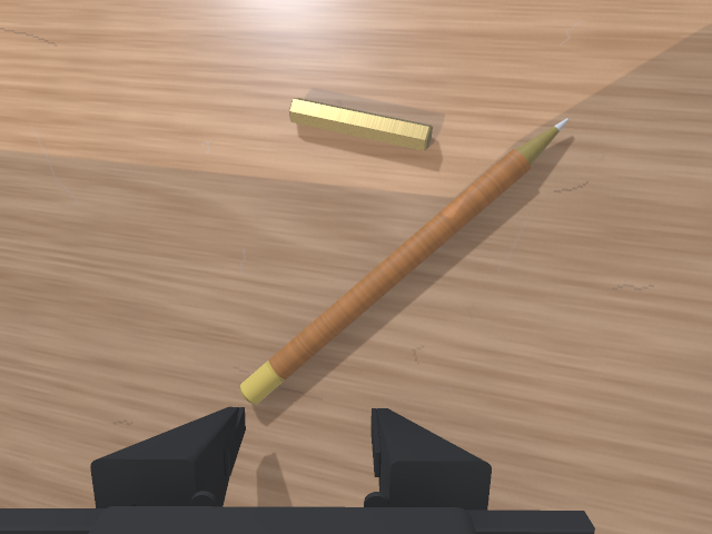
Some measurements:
Of the spot at <309, 312> and the spot at <18, 117>, the shallower in depth is the spot at <309, 312>.
The actual distance between the pen at <396, 267> and the spot at <422, 319> is close to 0.02 m.
The spot at <277, 20> and the spot at <309, 312> sit about 0.10 m from each other.
Looking through the camera, the spot at <286, 274> is about 0.17 m away.
The vector from the spot at <18, 117> to the spot at <40, 204> has a length of 0.04 m.
